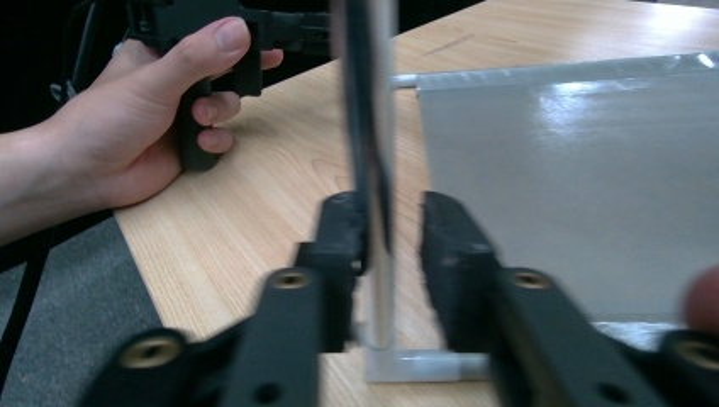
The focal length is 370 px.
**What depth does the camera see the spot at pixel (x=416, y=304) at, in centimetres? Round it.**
17 centimetres

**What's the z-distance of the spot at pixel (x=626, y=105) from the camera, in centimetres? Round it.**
27 centimetres

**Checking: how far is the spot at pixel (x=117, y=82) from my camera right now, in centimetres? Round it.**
21 centimetres

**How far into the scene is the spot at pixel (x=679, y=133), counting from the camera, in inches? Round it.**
9 inches

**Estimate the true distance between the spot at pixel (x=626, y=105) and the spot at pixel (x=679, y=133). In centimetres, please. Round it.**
4 centimetres

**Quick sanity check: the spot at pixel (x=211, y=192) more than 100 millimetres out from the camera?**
Yes

